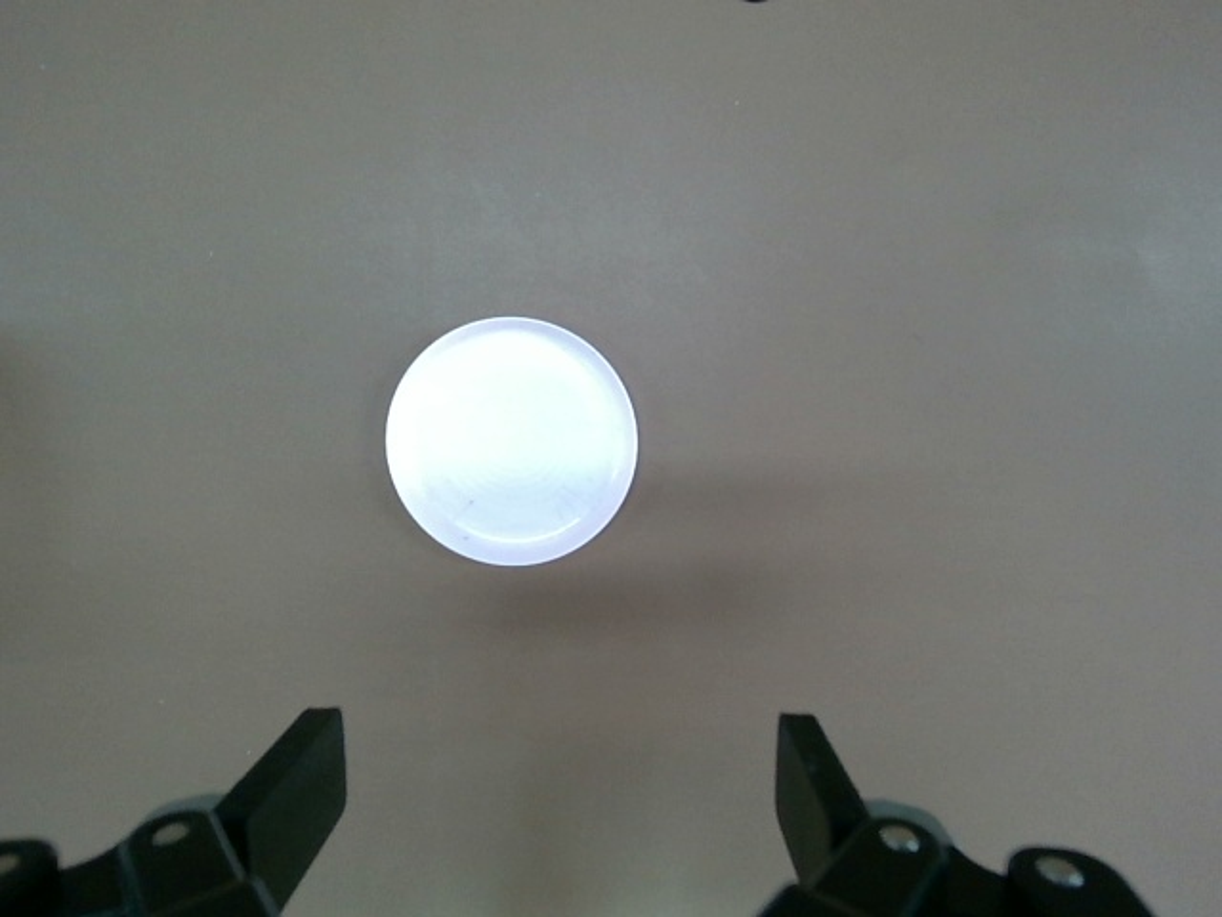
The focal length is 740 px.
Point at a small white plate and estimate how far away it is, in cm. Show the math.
Location: (510, 425)
Endpoints: (386, 441), (636, 441)
Size in pixels = 636 − 386 = 250 px
Physical size ≈ 18.6 cm
Distance from the camera = focal length × physical size ÷ size in pixels = 740 × 18.6 ÷ 250 = 55.1 cm
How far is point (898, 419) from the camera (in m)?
0.58
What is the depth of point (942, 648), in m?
0.60
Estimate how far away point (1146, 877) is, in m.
0.64
